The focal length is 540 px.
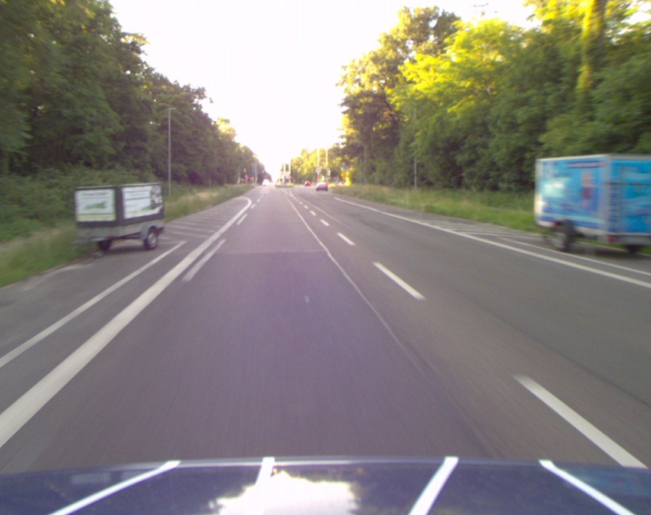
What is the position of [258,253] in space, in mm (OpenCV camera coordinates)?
(-1617, -121, 12538)

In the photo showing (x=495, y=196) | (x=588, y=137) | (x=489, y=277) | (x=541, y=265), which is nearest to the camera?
(x=489, y=277)

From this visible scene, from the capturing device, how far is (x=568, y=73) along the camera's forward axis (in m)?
28.0

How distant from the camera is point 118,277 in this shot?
981 cm

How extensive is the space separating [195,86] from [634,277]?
7064cm

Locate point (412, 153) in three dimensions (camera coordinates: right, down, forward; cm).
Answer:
(732, -911, 4715)

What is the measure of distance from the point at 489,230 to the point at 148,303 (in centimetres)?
1415

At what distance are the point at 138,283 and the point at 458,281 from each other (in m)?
5.33

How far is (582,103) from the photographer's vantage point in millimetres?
25681

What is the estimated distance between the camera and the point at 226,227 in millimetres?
19459

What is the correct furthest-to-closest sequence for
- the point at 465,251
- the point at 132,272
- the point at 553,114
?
the point at 553,114 > the point at 465,251 > the point at 132,272

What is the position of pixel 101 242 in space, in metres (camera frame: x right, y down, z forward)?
(-5.08, -0.34, 11.71)

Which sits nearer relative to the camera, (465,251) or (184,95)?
(465,251)

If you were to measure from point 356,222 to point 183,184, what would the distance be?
41.8 m

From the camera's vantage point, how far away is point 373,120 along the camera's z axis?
199 feet

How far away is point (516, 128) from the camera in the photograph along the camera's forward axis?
3082cm

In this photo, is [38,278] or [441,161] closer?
[38,278]

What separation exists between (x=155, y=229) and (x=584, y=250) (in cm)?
1048

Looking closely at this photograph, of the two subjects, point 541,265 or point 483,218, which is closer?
point 541,265

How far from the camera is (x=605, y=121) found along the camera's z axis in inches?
988

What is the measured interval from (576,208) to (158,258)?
30.3ft

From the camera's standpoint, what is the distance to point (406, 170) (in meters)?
54.5

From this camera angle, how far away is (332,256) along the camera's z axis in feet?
38.7
